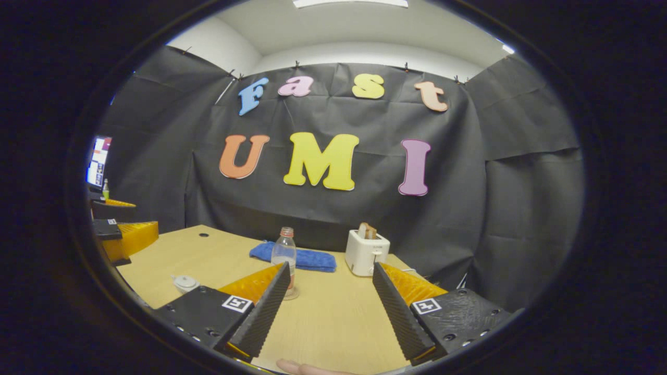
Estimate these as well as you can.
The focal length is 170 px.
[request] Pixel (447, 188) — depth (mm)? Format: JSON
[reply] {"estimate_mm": 679}
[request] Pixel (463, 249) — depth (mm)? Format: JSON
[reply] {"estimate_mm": 605}
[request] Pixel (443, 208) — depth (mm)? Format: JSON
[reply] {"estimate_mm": 687}
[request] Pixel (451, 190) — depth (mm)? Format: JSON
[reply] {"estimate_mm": 670}
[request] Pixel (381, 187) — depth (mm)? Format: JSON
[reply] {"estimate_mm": 759}
